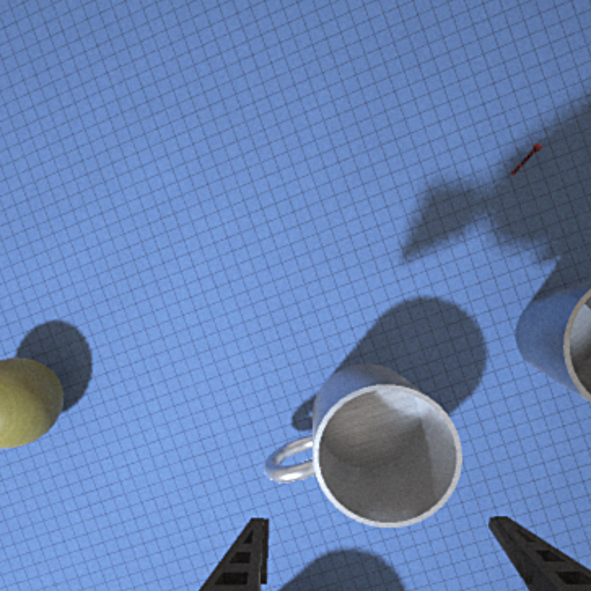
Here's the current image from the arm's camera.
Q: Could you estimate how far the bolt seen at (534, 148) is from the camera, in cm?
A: 30.2
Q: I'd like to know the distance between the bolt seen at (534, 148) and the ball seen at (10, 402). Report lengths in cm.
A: 40.7
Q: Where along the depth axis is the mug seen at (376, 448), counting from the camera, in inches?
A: 11.8
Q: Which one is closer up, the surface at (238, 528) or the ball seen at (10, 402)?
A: ball seen at (10, 402)
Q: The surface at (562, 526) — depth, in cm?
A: 29.8
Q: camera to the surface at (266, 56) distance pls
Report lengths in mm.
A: 314
